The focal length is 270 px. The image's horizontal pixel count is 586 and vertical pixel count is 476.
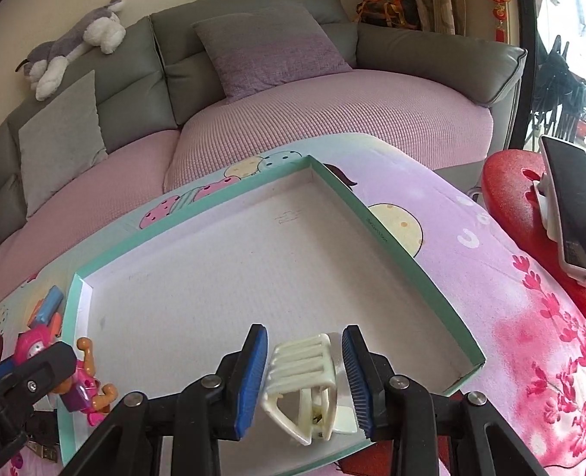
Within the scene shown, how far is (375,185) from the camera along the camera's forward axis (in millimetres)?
250

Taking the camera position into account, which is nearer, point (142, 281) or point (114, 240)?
point (142, 281)

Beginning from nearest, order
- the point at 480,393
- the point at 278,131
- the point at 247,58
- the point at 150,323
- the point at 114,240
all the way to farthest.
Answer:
the point at 480,393 < the point at 150,323 < the point at 114,240 < the point at 278,131 < the point at 247,58

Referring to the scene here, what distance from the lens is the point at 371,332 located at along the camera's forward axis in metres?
0.152

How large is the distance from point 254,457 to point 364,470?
63mm

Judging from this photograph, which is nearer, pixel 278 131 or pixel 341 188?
pixel 341 188

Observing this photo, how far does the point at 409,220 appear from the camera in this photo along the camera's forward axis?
0.207 m

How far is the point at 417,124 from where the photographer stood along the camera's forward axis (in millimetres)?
463

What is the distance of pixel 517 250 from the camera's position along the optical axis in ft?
0.550

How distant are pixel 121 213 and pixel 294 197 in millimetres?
337

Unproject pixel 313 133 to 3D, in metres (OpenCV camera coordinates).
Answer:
(0.034, -0.181, 0.432)

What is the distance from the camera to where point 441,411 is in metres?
0.060

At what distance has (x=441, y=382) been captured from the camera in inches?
4.68

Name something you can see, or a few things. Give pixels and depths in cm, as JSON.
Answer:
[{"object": "hair clip", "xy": [304, 382], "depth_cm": 9.8}]

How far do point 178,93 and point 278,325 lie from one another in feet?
2.995

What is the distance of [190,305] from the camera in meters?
0.197

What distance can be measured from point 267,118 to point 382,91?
0.903 ft

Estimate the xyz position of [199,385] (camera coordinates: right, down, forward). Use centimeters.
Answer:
(-3.1, 4.7, 7.3)
